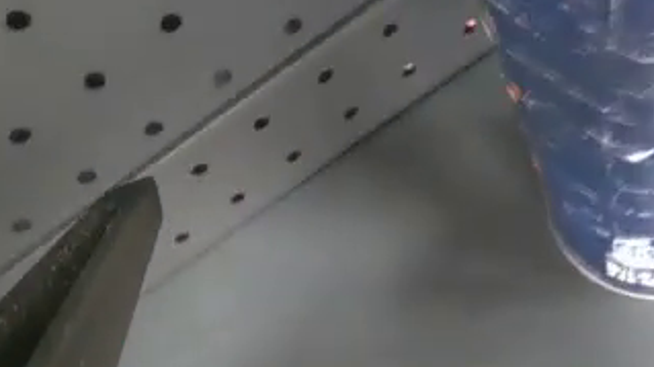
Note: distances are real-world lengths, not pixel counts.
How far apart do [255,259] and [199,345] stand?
0.034m

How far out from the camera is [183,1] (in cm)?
16.5

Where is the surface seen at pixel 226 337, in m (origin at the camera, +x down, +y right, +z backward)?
(0.051, -0.033, -0.220)

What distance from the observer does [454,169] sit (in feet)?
0.723

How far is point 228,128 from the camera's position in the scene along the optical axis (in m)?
0.202

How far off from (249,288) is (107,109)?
7.8 cm

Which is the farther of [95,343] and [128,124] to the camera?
[128,124]

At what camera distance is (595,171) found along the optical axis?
0.136m

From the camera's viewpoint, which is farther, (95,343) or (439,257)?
(439,257)

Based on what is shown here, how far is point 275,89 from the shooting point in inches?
7.85

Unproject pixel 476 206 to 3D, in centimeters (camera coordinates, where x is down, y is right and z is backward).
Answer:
(0.7, 4.8, -21.2)

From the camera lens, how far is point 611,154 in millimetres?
128

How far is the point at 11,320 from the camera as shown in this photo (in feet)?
0.297

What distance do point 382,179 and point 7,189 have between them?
0.112 m

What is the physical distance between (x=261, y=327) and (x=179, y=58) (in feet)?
0.295

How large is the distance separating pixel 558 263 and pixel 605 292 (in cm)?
1.6

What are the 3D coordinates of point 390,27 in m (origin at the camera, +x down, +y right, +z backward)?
(-0.046, 0.020, -0.206)

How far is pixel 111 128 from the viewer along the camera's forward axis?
0.601 feet

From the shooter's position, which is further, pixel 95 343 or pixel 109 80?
pixel 109 80

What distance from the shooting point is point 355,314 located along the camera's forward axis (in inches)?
8.22
